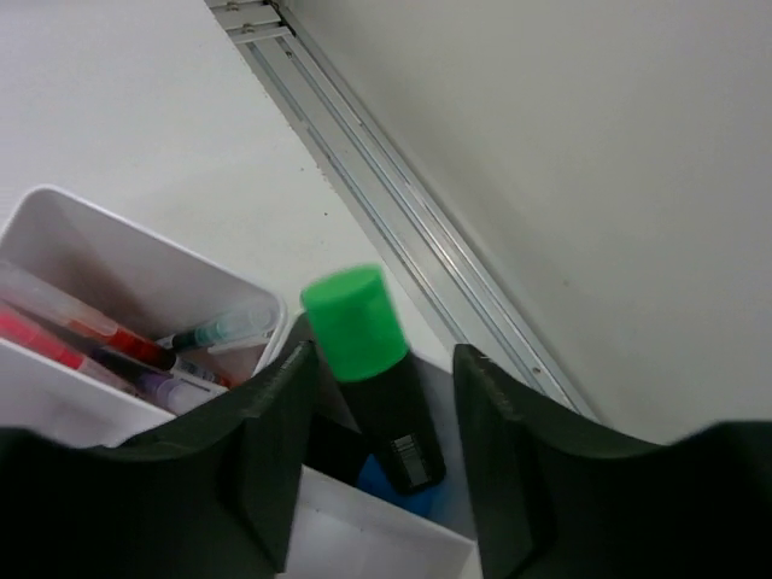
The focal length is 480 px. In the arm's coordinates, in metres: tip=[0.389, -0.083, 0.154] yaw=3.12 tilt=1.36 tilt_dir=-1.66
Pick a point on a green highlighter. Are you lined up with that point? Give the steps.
Green highlighter: at (352, 316)
Where the gripper would land if lowered straight down: (374, 362)
Offset right in the picture ~ -0.011 m
Offset up in the picture ~ 0.009 m
Picture right, in the arm's axes = (cos(yaw), sin(yaw)) = (cos(3.12), sin(3.12)) = (-1.000, 0.022)
Picture up, in the arm's axes = (-sin(yaw), cos(yaw)) = (-0.022, -1.000)
Move = offset right * picture right + offset up * picture up = -0.011 * (-1.000, 0.022) + 0.009 * (-0.022, -1.000) = (0.011, -0.009) m
Target = tip + move = (0.389, -0.083) + (0.011, -0.009) = (0.400, -0.092) m
Length of the move = sqrt(0.011**2 + (-0.009)**2) = 0.014 m
Lined up (within 0.02 m)? 0.014 < 0.02, so yes
